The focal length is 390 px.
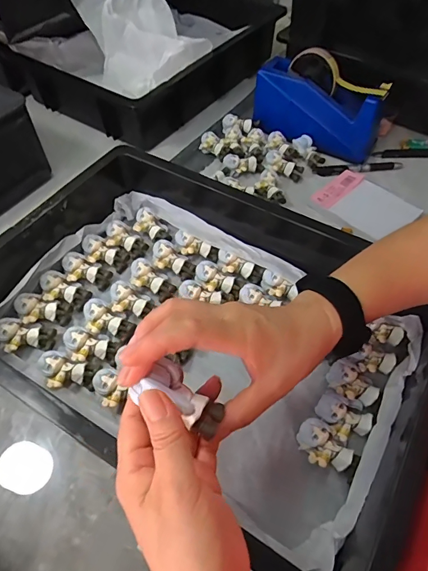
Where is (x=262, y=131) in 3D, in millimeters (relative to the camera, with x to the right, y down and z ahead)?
(77, -236, 615)

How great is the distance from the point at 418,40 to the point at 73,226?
51.9 centimetres

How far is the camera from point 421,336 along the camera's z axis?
0.395 meters

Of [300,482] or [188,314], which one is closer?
[188,314]

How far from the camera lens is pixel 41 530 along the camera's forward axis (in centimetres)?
33.6

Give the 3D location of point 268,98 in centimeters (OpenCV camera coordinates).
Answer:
(8.4, -28.1, 60.1)

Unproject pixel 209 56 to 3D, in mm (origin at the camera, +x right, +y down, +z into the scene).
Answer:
(-6, -368, 649)

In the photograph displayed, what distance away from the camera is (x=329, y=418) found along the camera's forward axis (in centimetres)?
35.8

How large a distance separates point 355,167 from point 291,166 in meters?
0.094

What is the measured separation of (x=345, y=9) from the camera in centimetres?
53.7

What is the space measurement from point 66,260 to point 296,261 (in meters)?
0.278

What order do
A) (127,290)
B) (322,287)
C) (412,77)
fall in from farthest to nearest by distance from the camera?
(412,77) → (127,290) → (322,287)

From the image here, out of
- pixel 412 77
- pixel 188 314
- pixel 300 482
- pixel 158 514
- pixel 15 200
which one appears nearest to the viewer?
pixel 158 514

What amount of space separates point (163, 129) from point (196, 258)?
0.280 metres

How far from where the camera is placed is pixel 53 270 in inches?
18.39

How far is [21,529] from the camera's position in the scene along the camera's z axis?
336 mm

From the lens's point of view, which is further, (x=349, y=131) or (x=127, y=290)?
(x=349, y=131)

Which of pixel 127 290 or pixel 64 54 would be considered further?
pixel 64 54

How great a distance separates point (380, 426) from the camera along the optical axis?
13.43 inches

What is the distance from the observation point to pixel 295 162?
587 mm

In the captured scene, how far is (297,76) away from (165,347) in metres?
0.494

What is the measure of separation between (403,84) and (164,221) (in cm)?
37.8

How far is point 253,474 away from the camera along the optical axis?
13.63 inches
